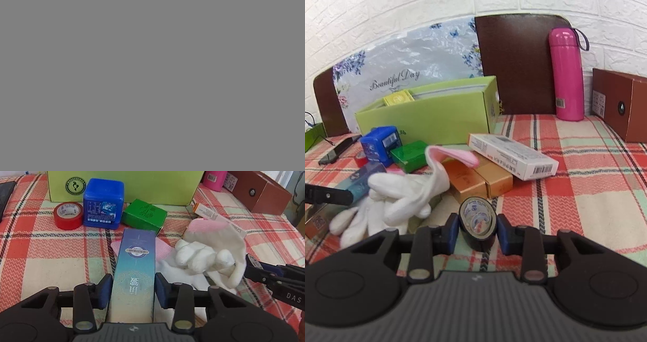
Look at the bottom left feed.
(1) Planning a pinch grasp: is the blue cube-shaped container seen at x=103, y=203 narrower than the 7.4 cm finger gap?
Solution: yes
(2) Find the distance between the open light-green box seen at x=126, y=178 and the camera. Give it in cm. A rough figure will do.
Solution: About 27 cm.
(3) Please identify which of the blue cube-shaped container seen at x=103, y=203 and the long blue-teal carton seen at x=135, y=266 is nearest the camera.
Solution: The long blue-teal carton is closer to the camera.
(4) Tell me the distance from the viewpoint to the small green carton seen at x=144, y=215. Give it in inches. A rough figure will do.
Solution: Looks like 10 in.
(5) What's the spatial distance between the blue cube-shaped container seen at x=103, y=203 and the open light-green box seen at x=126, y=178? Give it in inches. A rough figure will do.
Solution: They're about 3 in apart.
